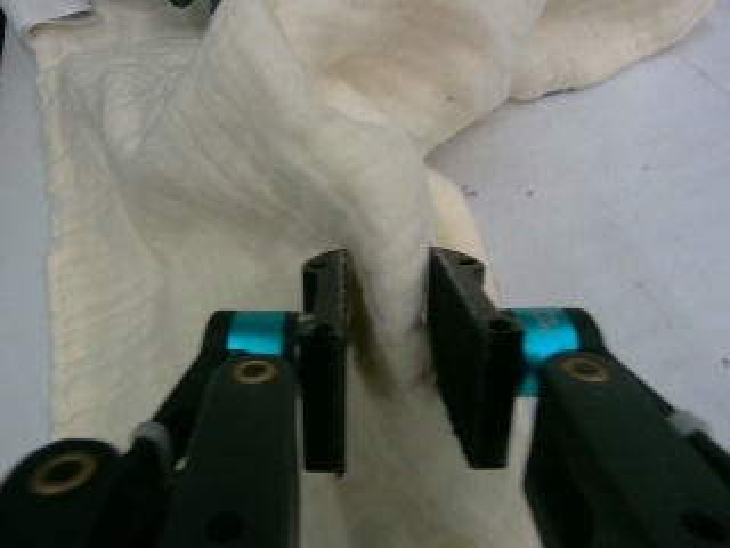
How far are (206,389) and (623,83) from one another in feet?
0.595

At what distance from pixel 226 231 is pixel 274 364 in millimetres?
85

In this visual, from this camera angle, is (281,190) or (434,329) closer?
(434,329)

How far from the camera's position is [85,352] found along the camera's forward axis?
0.143m

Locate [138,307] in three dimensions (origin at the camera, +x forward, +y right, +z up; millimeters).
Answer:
(149, -70, -10)

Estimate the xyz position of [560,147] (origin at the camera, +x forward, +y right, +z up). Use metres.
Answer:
(0.168, 0.065, 0.042)

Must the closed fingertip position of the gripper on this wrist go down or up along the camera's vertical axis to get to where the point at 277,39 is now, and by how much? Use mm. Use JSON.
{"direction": "up", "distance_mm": 63}

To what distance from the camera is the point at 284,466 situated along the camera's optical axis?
5.2 cm

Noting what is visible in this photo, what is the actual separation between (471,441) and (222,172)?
0.316 feet

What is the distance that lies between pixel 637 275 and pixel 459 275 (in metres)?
0.077

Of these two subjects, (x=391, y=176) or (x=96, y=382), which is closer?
(x=391, y=176)

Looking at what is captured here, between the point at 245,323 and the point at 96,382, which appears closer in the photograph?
the point at 245,323

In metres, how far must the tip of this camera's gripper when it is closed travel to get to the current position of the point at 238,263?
0.050

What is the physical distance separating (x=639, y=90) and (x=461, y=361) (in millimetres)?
149

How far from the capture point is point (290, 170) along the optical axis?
0.122 meters

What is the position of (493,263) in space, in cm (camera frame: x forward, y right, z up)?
(14.6, 3.7, 0.3)

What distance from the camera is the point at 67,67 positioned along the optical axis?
0.678 feet

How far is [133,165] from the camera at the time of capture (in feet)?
0.515

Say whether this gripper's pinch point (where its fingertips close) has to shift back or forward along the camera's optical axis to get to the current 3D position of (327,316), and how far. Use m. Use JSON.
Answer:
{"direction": "back", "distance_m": 0.035}

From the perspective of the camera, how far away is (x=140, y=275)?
0.155m

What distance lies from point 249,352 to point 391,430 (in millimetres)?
38

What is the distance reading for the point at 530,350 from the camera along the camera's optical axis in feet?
0.253

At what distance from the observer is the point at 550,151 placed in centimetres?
16.8

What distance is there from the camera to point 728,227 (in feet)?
0.484

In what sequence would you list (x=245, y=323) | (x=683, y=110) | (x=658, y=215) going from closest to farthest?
1. (x=245, y=323)
2. (x=658, y=215)
3. (x=683, y=110)

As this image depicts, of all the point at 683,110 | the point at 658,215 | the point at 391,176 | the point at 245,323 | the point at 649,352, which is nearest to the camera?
the point at 245,323

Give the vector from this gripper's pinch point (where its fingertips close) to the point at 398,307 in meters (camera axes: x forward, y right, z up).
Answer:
(-0.012, 0.004, 0.000)
